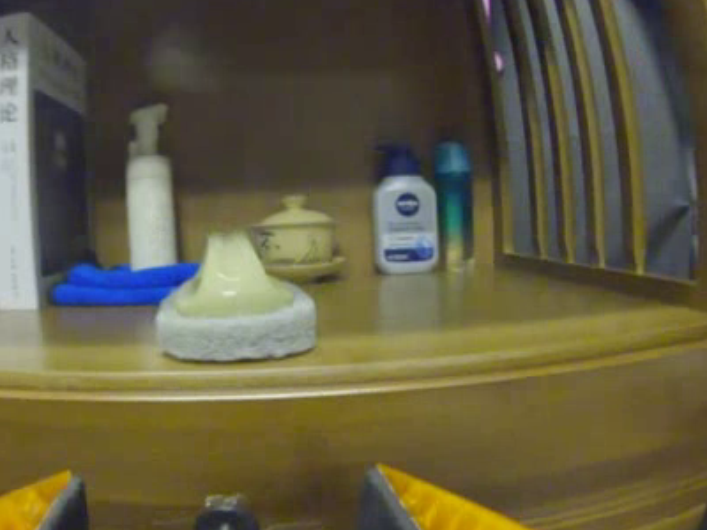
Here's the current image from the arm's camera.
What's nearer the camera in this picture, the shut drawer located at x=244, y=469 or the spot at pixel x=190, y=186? The shut drawer located at x=244, y=469
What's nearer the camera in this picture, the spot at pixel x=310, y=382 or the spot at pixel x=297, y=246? The spot at pixel x=310, y=382
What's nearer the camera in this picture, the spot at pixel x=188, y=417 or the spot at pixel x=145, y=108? The spot at pixel x=188, y=417
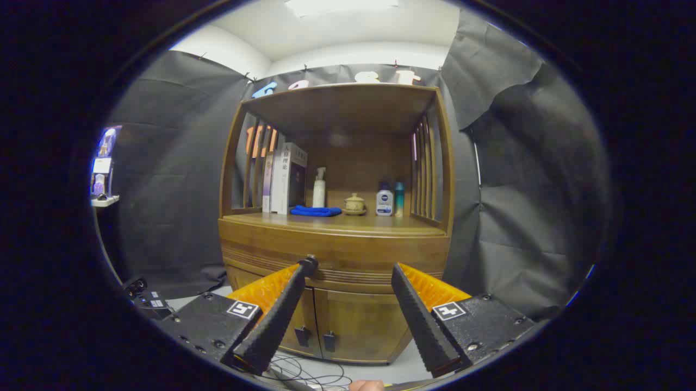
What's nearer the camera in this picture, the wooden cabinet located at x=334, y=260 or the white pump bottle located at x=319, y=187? The wooden cabinet
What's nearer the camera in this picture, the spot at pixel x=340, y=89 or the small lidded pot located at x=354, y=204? The spot at pixel x=340, y=89
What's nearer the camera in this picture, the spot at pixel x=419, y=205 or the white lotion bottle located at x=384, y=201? The spot at pixel x=419, y=205
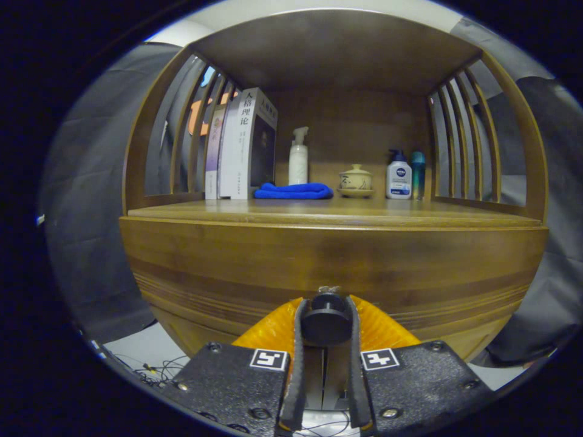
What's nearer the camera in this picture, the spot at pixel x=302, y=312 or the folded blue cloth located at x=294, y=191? The spot at pixel x=302, y=312
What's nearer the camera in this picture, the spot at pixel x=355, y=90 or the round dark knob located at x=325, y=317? The round dark knob located at x=325, y=317
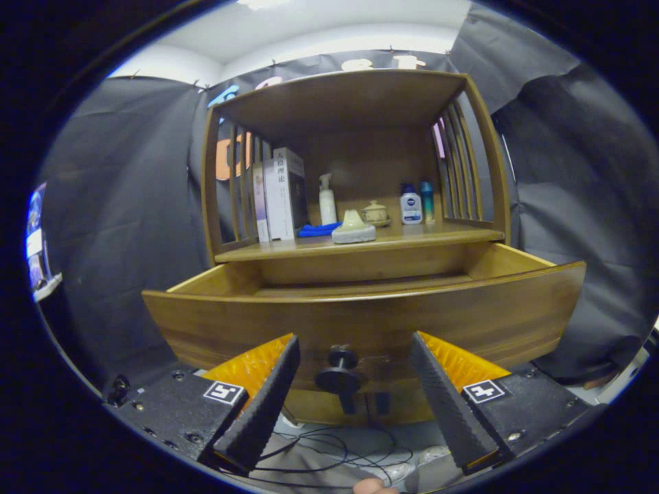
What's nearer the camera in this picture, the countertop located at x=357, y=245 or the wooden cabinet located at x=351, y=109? The countertop
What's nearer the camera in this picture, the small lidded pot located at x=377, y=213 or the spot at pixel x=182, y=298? The spot at pixel x=182, y=298
